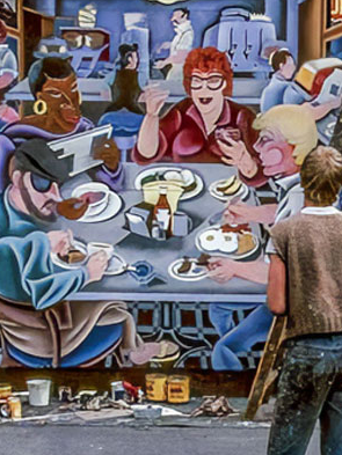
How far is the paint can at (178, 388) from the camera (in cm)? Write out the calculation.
Opposite edges: (178, 374), (178, 404)
Actual size ≈ 23.6 cm
Size in the image = 404 − 374 = 30 px
Focal length ≈ 1280 px
Distance = focal length × actual size / size in the image = 1280 × 23.6 / 30 = 1006.9 cm
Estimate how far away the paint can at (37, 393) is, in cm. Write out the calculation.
Opposite edges: (38, 379), (38, 408)
Actual size ≈ 23.0 cm
Size in the image = 408 − 379 = 29 px
Distance = focal length × actual size / size in the image = 1280 × 23.0 / 29 = 1015.2 cm
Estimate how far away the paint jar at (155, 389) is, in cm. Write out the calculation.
Opposite edges: (156, 373), (156, 402)
Actual size ≈ 23.0 cm
Size in the image = 402 − 373 = 29 px
Distance = focal length × actual size / size in the image = 1280 × 23.0 / 29 = 1015.2 cm
